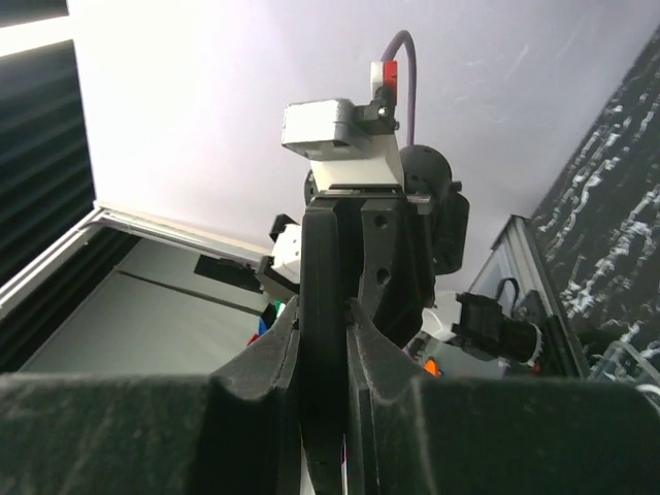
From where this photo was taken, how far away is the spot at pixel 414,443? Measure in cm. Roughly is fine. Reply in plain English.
Its depth is about 4 centimeters.
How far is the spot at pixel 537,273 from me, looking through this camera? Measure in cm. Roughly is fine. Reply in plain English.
About 68 centimeters.
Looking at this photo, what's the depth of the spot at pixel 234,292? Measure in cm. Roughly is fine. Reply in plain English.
Depth: 354 centimeters.
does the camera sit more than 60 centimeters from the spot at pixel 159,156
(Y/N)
Y.
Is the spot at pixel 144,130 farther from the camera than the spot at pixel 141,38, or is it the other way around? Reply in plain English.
The spot at pixel 144,130 is the more distant one.
